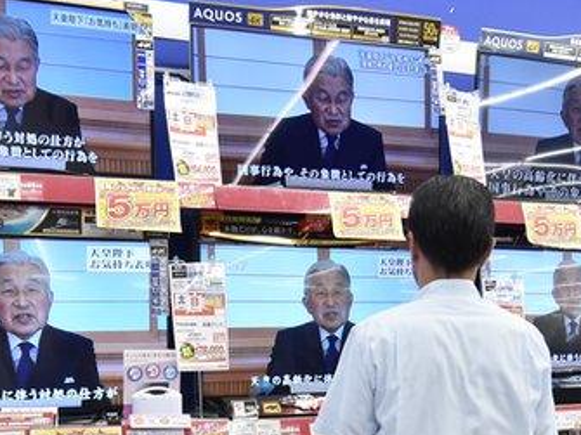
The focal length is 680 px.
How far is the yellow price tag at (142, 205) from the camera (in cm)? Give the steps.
Edge pixels: (94, 204), (180, 208)
True size ≈ 21.7 cm
Size in the image = √((180 - 94)² + (208 - 204)²) = 86 px
Depth = focal length × true size / size in the image = 680 × 21.7 / 86 = 171.6 cm
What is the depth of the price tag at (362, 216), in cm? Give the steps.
Edge pixels: (329, 214), (403, 217)
True size ≈ 20.2 cm
Size in the image = √((403 - 329)² + (217 - 214)²) = 74 px
Depth = focal length × true size / size in the image = 680 × 20.2 / 74 = 185.6 cm
